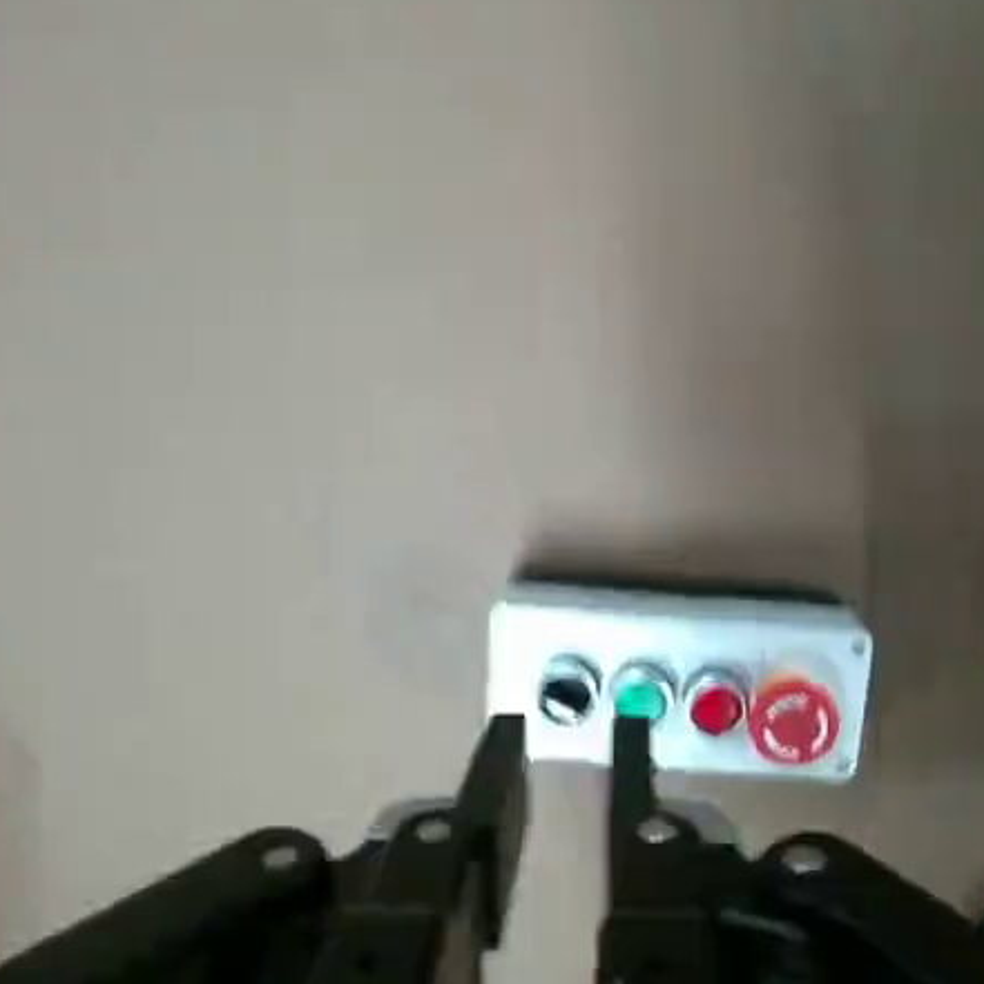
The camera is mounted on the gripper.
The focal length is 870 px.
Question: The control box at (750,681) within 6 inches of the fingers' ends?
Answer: no

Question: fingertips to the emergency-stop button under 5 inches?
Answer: no

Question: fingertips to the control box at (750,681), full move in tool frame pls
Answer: 2.5 inches right, 2.6 inches down and 8.8 inches forward

